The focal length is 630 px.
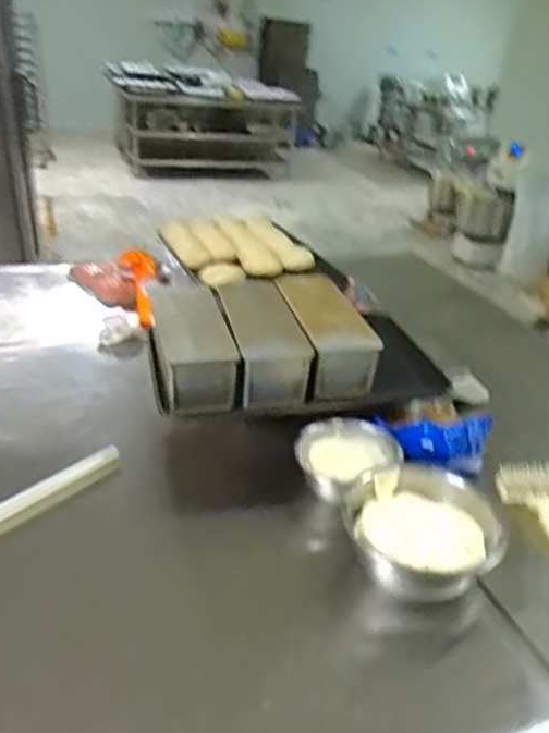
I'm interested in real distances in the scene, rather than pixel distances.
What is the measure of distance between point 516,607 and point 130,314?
1271mm

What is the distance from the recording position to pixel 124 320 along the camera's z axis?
5.639 ft

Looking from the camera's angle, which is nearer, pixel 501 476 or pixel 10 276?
pixel 501 476

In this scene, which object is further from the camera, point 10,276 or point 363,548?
point 10,276

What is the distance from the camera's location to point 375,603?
0.98 m

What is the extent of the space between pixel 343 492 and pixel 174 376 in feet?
1.21

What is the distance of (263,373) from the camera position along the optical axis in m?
1.20

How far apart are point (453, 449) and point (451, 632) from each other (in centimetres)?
37.5

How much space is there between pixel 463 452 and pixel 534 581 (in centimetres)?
28.5

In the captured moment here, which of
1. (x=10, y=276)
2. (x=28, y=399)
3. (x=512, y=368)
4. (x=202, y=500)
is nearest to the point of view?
(x=202, y=500)

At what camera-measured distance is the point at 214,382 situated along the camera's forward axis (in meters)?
1.18

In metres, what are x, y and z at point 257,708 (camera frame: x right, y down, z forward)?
(-0.022, 0.447, 0.796)

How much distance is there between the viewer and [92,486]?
1160mm

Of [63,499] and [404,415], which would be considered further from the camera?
[404,415]

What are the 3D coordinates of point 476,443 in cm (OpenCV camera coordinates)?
(40.4, 15.6, 123.9)

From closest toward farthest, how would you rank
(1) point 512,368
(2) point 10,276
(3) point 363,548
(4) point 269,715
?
(4) point 269,715
(3) point 363,548
(1) point 512,368
(2) point 10,276

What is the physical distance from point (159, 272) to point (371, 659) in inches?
54.51

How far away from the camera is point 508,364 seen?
182.1 cm

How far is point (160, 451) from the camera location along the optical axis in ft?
4.03

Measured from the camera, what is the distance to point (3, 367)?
4.891 feet

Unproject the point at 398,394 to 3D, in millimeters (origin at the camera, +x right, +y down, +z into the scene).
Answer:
(262, 61, 1321)

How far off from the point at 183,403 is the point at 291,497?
0.30m

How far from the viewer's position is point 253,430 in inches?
48.73
